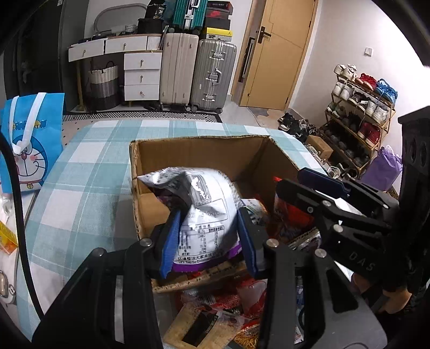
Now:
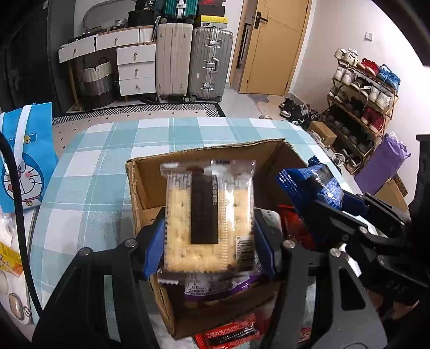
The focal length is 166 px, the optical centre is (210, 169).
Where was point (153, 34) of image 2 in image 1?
[160, 42]
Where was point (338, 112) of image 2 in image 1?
[336, 127]
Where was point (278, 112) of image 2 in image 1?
[276, 126]
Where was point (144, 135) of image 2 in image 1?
[146, 133]
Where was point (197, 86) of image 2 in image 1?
[199, 96]
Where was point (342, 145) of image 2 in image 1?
[338, 159]
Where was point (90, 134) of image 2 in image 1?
[96, 129]
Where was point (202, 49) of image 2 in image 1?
[206, 60]
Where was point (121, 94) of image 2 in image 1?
[125, 99]
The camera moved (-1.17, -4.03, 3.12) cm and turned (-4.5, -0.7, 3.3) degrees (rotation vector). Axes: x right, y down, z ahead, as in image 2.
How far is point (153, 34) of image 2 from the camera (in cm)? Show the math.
Match in image 1: (160, 42)
Lens distortion: too large to triangulate
Depth ≈ 113.8 cm
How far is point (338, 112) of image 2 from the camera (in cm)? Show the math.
Match in image 1: (336, 127)
Lens distortion: too large to triangulate
Depth ≈ 150.0 cm
